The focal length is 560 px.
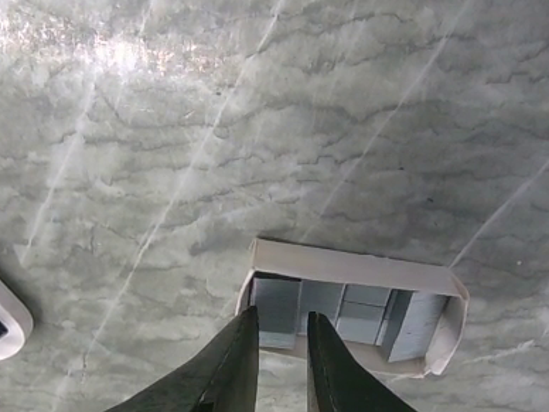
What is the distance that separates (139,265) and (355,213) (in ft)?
0.211

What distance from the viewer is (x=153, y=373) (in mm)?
185

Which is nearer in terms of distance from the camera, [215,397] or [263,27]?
[215,397]

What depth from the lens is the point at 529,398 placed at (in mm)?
176

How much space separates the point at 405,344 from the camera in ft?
0.508

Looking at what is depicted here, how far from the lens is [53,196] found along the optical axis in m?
0.152

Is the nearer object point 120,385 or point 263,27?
point 263,27

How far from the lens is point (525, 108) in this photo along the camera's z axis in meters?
0.127

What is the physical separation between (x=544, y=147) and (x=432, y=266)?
1.65 inches

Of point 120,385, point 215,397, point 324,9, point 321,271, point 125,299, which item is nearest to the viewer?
point 215,397

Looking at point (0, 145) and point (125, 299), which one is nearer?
point (0, 145)

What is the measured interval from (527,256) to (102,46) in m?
0.120

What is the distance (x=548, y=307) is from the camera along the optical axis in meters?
0.156

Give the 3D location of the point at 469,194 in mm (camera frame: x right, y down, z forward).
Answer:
(49, -3, 140)

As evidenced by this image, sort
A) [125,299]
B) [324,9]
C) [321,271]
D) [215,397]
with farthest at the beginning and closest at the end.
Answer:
[125,299] > [321,271] > [324,9] > [215,397]

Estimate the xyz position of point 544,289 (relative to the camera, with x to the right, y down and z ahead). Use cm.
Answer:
(7.6, 2.4, 15.3)

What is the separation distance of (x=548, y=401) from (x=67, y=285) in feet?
0.521

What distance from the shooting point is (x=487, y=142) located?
132 millimetres

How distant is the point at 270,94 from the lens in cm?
13.2

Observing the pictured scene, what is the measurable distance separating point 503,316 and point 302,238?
2.54 inches

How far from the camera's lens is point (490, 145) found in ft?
0.435

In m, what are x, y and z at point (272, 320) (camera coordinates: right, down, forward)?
(-0.001, 0.032, 0.153)

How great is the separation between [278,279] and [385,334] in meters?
0.038
